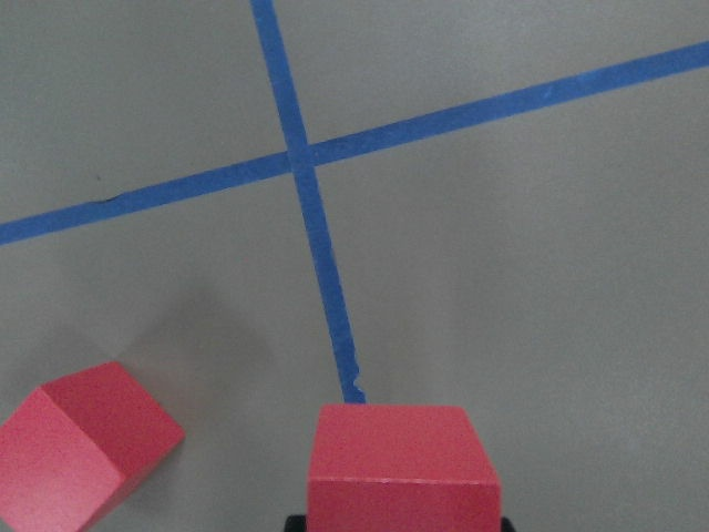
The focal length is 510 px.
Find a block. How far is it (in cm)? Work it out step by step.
Pixel: (392, 468)
Edge pixels: (309, 468), (493, 468)
Apparent span = 493 − 309 = 184 px
Physical span ≈ 4.7 cm
Distance = focal length × physical span ÷ apparent span = 510 × 4.7 ÷ 184 = 13.0 cm
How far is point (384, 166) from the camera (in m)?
0.222
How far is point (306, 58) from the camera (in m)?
0.224
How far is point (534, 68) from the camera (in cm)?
21.4
